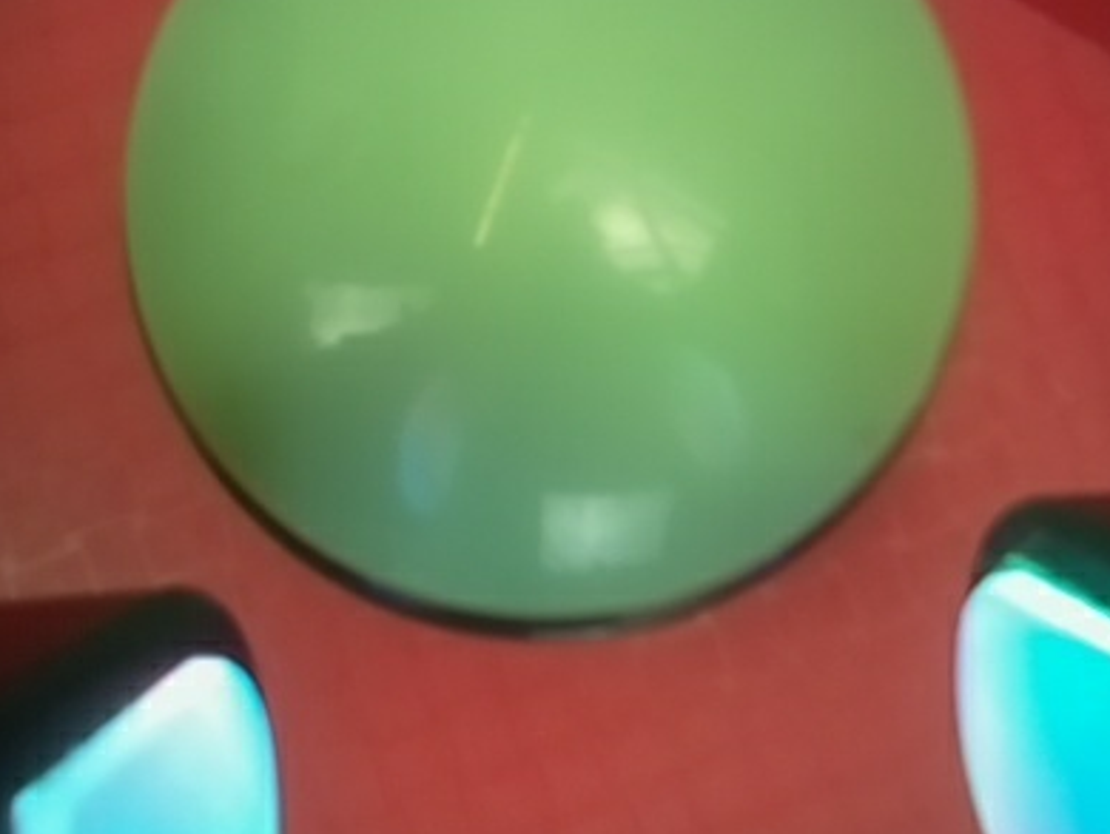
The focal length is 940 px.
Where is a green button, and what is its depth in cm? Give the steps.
Position in the image: (547, 186)
Endpoints: (126, 202), (974, 202)
Apparent size = 974 − 126 = 848 px
Actual size ≈ 6.9 cm
Distance = focal length × actual size ÷ apparent size = 940 × 6.9 ÷ 848 = 7.6 cm
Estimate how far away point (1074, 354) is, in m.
0.113
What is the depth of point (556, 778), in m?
0.106
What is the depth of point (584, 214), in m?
0.072
